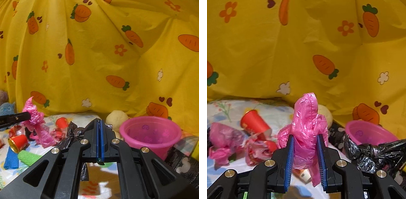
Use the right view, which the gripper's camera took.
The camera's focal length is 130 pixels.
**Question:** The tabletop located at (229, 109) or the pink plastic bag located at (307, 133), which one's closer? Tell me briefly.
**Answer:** The pink plastic bag.

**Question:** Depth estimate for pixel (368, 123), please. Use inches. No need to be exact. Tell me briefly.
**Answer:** Maybe 20 inches.

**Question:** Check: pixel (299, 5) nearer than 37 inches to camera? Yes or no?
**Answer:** yes

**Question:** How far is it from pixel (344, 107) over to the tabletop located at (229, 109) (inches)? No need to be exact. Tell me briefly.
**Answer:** About 23 inches, straight-line.

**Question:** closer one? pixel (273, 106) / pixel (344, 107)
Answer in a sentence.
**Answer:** It's pixel (273, 106).

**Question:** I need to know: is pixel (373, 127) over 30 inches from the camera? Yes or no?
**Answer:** no

